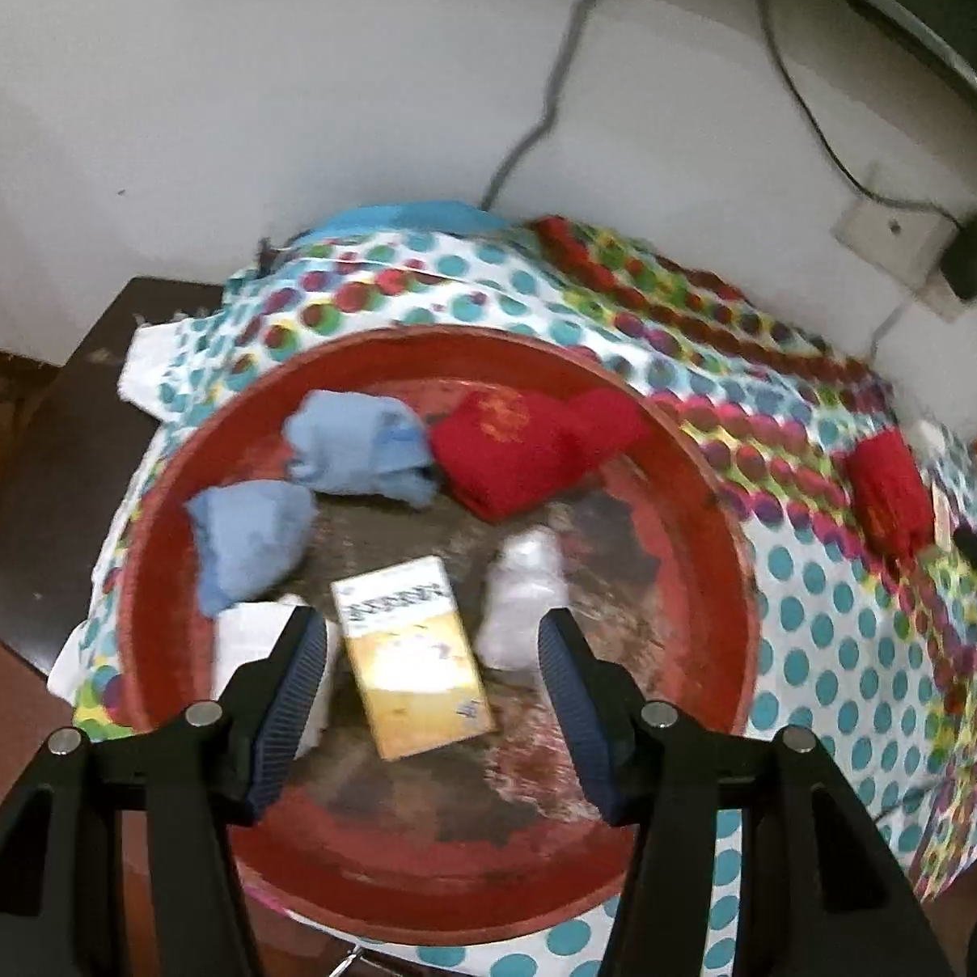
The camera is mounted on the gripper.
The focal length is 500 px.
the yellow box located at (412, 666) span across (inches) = 2
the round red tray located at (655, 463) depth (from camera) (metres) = 0.28
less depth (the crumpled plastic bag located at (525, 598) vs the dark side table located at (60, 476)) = crumpled plastic bag
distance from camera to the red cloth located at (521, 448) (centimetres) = 24
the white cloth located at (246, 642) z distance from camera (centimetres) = 20
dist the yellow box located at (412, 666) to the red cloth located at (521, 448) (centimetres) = 12
